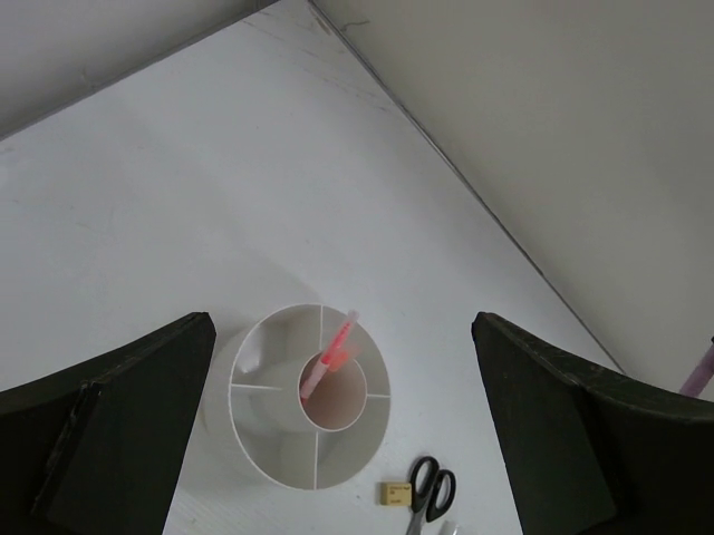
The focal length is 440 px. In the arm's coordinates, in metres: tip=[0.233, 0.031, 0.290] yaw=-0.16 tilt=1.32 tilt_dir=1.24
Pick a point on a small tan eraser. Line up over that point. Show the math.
Small tan eraser: pixel (395, 493)
Going straight down, the gripper lands at: (169, 397)
Gap right in the picture ≈ 0.238 m
Gap up in the picture ≈ -0.086 m
Picture right, in the arm's axes = (cos(yaw), sin(yaw)) = (cos(-0.16), sin(-0.16)) = (0.987, -0.159)
Picture up, in the arm's axes = (-sin(yaw), cos(yaw)) = (0.159, 0.987)
Move = gap right × picture right + gap up × picture up = 0.238 × (0.987, -0.159) + (-0.086) × (0.159, 0.987) = (0.221, -0.123) m
Goal = tip + move = (0.233, 0.031) + (0.221, -0.123) = (0.454, -0.092) m
Length of the move = √(0.221² + (-0.123)²) = 0.253 m
Lined up before moving (within 0.02 m)? 0.253 ≥ 0.02, so no
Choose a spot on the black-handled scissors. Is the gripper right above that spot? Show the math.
Black-handled scissors: pixel (427, 509)
Going straight down, the gripper lands at: (169, 397)
Gap right in the picture ≈ 0.290 m
Gap up in the picture ≈ -0.106 m
Picture right, in the arm's axes = (cos(yaw), sin(yaw)) = (cos(-0.16), sin(-0.16)) = (0.987, -0.159)
Picture up, in the arm's axes = (-sin(yaw), cos(yaw)) = (0.159, 0.987)
Move = gap right × picture right + gap up × picture up = 0.290 × (0.987, -0.159) + (-0.106) × (0.159, 0.987) = (0.269, -0.151) m
Goal = tip + move = (0.233, 0.031) + (0.269, -0.151) = (0.502, -0.120) m
Length of the move = √(0.269² + (-0.151)²) = 0.308 m
Lined up (within 0.02 m)? 0.308 ≥ 0.02, so no
